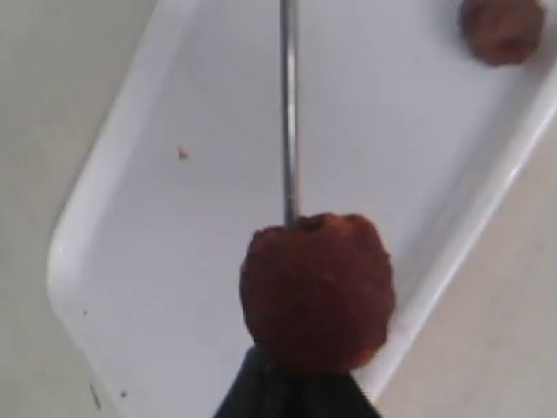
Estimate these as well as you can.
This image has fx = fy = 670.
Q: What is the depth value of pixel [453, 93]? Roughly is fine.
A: Depth: 21 cm.
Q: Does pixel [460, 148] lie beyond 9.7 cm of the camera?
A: yes
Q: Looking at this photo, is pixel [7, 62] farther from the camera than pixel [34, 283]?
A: yes
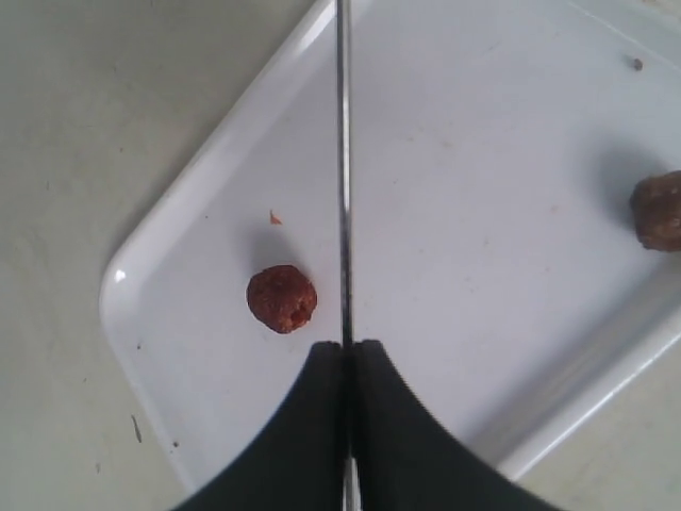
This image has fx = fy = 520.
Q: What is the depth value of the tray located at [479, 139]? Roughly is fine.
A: Depth: 20 cm.
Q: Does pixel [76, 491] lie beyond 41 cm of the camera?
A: no
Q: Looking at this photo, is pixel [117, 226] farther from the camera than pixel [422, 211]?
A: yes
